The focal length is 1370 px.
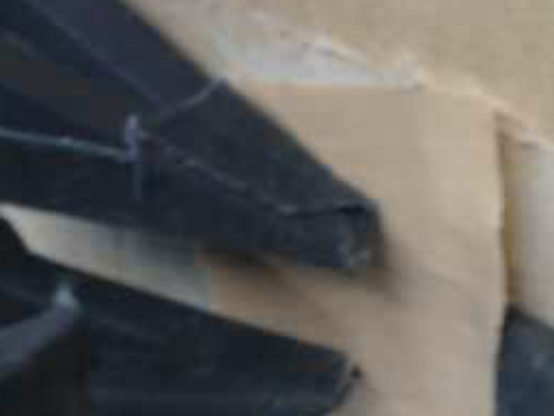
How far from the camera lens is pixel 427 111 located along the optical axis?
16.3cm

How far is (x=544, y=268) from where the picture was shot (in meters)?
0.159

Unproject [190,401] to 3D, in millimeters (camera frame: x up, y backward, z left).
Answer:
(-26, -180, 11)

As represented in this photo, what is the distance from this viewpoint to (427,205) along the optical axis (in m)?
0.168

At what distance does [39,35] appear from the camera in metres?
0.184

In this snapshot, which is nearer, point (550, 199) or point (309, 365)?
point (550, 199)

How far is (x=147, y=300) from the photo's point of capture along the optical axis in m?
0.194

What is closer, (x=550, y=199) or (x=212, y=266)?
(x=550, y=199)

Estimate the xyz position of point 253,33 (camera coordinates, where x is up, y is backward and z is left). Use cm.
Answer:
(2.3, -18.3, 0.3)

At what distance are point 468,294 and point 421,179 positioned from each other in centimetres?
1.5

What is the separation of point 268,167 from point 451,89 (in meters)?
0.025

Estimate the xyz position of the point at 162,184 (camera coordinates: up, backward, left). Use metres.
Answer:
(0.003, -0.165, 0.014)

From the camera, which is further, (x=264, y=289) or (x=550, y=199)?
(x=264, y=289)

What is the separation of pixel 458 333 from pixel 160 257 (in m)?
0.057

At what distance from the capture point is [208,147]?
0.548 feet

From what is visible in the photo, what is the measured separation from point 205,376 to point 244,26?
0.047m

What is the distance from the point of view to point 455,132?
16.1 centimetres

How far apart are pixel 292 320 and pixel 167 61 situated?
1.61 inches

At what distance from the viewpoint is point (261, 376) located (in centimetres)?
18.3

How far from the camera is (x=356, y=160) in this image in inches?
6.85

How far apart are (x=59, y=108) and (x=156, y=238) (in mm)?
54
